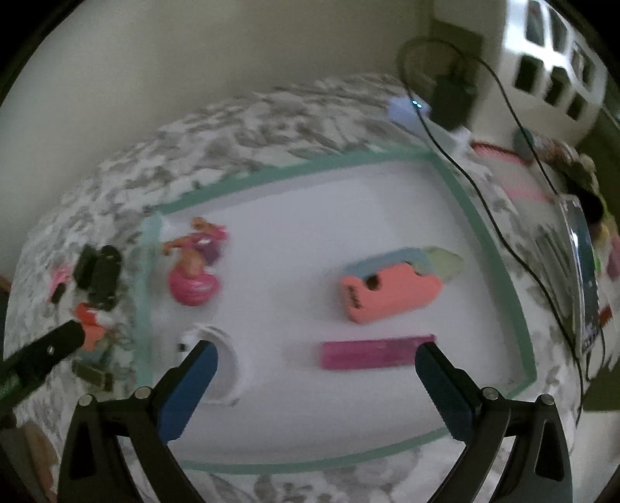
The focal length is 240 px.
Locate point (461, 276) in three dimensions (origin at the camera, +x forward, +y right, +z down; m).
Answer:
(0.174, 0.124, 0.003)

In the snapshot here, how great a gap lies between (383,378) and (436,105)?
0.296 meters

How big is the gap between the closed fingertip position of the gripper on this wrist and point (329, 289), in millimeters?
58

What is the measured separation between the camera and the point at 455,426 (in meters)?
0.061

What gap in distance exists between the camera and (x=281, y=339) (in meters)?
0.169

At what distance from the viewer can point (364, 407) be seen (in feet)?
0.473

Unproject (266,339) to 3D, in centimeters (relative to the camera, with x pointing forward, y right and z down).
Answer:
(17.0, -3.6, 5.0)

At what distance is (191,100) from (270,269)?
0.461 meters

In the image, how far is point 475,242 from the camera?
17.6cm

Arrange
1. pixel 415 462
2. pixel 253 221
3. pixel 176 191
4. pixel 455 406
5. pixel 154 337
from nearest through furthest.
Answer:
1. pixel 455 406
2. pixel 415 462
3. pixel 154 337
4. pixel 253 221
5. pixel 176 191

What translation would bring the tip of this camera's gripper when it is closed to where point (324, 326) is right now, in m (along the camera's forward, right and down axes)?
(0.041, 0.006, 0.003)

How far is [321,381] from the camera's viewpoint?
15.5 cm

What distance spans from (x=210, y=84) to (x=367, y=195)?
434 mm

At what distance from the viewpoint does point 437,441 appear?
0.125 metres

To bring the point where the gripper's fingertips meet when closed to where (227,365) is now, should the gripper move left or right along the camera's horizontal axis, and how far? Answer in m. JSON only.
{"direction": "left", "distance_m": 0.062}

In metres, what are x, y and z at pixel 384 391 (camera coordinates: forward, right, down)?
(0.147, 0.049, 0.083)

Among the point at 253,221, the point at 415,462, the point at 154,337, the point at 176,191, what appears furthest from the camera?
the point at 176,191

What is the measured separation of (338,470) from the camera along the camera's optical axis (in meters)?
0.126

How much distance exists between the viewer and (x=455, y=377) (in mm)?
71

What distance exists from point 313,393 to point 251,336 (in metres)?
0.063

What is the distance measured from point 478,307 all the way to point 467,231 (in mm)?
70

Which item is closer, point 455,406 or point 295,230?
point 455,406

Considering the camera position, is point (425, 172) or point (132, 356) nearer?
point (132, 356)

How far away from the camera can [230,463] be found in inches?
5.18

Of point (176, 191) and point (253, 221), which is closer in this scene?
point (253, 221)

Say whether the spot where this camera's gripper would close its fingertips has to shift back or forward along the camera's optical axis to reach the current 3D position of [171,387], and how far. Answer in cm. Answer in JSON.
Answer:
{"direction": "back", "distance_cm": 6.2}

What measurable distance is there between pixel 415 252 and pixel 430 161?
0.118 metres
